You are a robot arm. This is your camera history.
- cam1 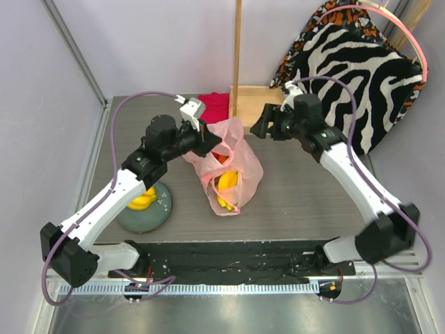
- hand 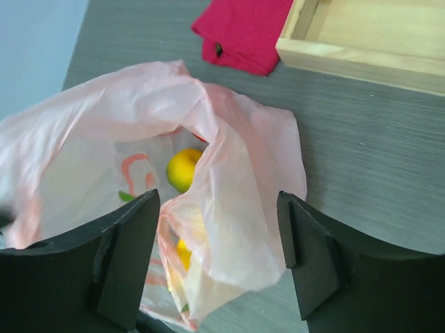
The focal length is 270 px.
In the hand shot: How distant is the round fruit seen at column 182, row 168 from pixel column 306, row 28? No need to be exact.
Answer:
around 0.27 meters
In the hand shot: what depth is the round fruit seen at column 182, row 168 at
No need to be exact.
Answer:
around 0.39 meters
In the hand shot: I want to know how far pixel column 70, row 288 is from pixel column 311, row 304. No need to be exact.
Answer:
around 0.08 meters
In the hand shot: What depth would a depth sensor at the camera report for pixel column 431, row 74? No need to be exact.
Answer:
around 0.28 meters
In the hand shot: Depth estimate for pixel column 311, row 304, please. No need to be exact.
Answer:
around 0.10 meters
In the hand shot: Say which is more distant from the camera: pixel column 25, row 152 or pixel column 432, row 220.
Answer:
pixel column 432, row 220
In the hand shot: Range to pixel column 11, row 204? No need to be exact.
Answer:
around 0.18 meters
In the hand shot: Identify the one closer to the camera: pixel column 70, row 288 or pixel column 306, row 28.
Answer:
pixel column 70, row 288
